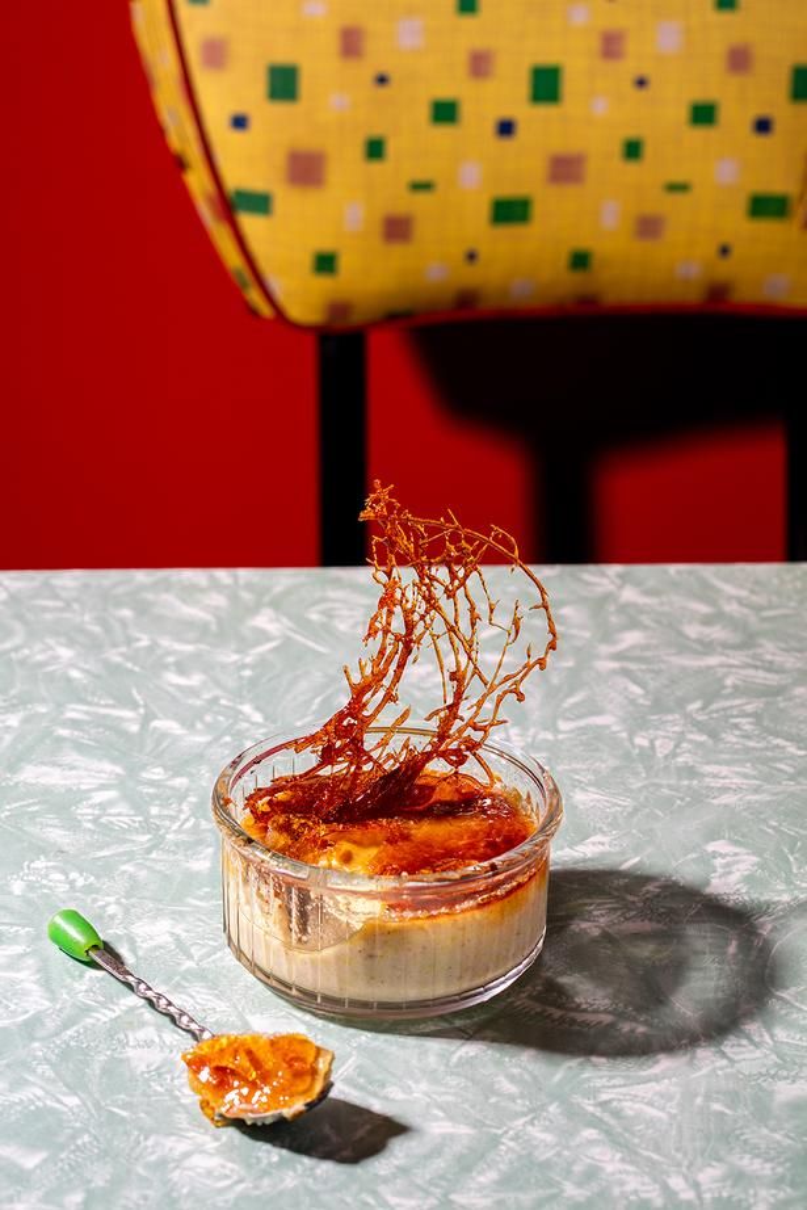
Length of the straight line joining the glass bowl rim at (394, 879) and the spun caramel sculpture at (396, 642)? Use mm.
94 mm
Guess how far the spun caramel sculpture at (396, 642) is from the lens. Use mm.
701 mm
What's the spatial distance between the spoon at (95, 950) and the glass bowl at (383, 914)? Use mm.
89 mm
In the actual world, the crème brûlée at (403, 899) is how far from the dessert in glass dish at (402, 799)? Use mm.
55 mm
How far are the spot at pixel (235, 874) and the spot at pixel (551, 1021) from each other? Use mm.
96 mm
